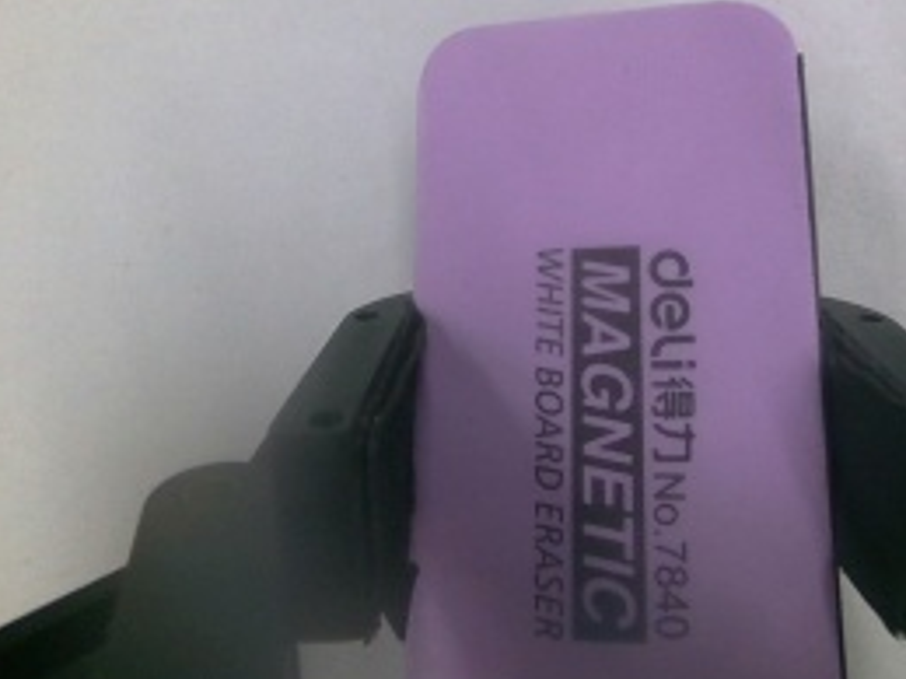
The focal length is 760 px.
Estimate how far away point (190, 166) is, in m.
0.141
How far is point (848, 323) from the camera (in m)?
0.085
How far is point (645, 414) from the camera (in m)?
0.079
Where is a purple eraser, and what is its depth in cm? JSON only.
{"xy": [627, 589], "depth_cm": 7.7}
